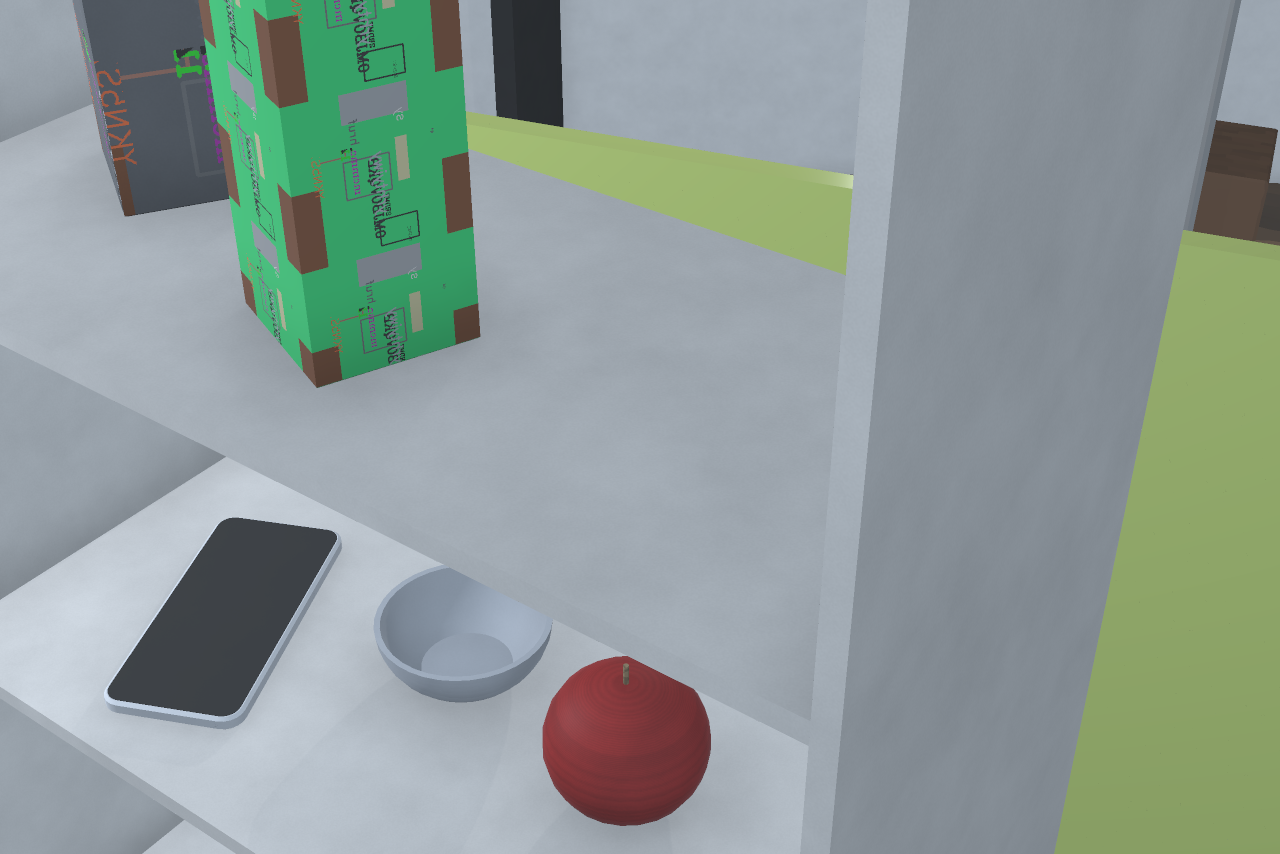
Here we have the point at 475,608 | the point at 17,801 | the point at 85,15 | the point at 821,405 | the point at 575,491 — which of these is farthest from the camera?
the point at 17,801

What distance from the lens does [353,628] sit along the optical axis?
86.2cm

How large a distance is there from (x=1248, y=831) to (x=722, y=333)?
2.840ft

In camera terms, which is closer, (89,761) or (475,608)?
(475,608)

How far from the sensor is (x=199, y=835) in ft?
3.469

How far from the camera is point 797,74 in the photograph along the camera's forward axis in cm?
358.0

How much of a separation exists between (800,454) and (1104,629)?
2.436 ft

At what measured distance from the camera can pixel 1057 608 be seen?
62.1 centimetres

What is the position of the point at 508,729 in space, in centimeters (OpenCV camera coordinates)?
(-6.3, 14.4, 80.3)

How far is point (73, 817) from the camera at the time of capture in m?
0.983

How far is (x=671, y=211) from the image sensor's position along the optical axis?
1.190m

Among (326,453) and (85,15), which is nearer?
(326,453)

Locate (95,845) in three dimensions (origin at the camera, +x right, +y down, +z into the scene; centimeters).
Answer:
(-32.6, 25.1, 100.7)

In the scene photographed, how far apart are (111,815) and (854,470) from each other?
73.2 centimetres

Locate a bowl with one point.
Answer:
[458,636]

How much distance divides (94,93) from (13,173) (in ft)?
0.197

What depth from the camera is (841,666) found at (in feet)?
1.496

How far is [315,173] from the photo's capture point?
0.570 m
